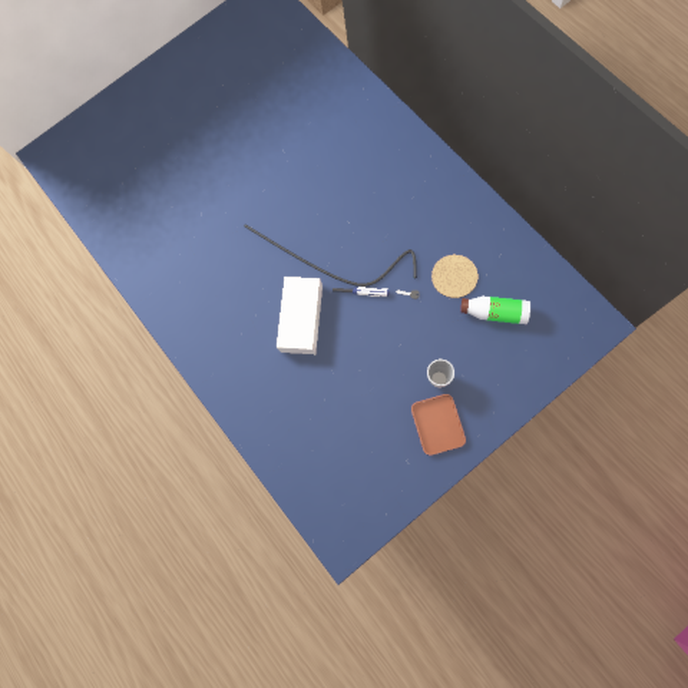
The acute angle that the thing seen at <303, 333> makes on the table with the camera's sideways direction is 85°.
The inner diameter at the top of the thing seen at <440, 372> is 1.8 inches.
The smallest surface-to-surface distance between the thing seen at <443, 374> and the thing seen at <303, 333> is 9.0 inches.
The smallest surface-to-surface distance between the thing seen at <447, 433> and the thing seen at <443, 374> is 0.6 inches.
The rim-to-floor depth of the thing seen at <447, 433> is 0.3 inches.
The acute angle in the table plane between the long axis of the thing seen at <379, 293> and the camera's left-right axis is 6°.
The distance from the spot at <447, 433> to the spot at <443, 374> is 4.6 inches.
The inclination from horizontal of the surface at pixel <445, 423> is 0°.
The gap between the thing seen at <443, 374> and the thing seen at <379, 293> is 7.1 inches.
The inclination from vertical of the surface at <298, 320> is 90°.
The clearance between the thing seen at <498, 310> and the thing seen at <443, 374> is 4.6 inches.
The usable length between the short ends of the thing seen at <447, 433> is 3.9 inches.
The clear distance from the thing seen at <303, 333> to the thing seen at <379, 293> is 0.9 inches.
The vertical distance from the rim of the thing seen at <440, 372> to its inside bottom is 2.5 inches.
